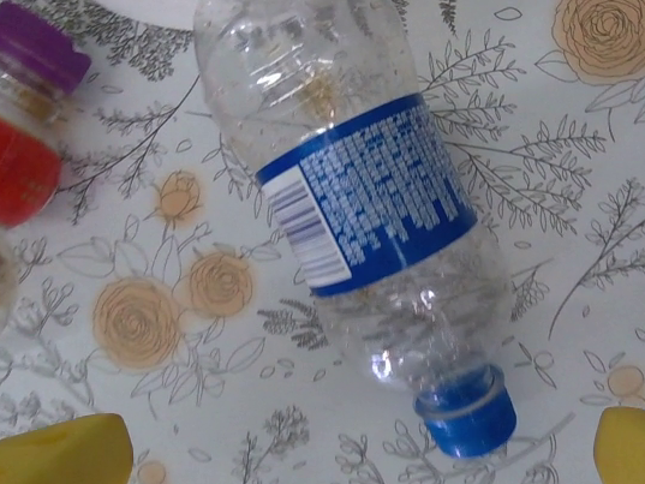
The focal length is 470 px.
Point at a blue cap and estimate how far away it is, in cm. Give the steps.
Location: (466, 410)
Endpoints: (431, 434), (509, 396)
Apparent size = √((509 − 431)² + (434 − 396)²) = 87 px
Physical size ≈ 2.8 cm
Distance from the camera = focal length × physical size / apparent size = 470 × 2.8 / 87 = 15.1 cm
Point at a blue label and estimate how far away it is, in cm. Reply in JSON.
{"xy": [374, 208], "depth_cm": 12.2}
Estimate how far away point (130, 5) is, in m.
0.187
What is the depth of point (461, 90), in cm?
17.3
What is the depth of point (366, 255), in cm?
12.5
